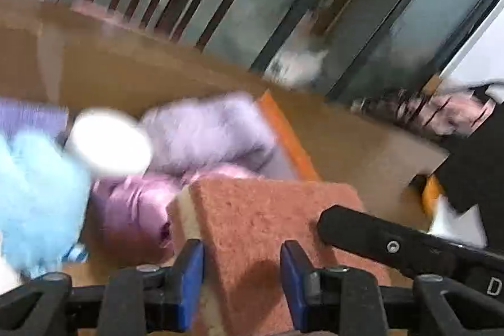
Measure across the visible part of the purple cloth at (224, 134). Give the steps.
True size ≈ 9.3 cm
Endpoints: (153, 144), (270, 128)
Size in the image = sqrt((270 - 153)^2 + (144 - 128)^2) = 118 px
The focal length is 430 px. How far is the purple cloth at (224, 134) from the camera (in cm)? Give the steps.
Depth = focal length * true size / size in the image = 430 * 9.3 / 118 = 33.9 cm
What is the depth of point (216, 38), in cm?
226.4
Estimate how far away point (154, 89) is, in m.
0.34
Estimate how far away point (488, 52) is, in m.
2.44
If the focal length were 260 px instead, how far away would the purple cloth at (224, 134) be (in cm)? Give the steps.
Depth = focal length * true size / size in the image = 260 * 9.3 / 118 = 20.5 cm
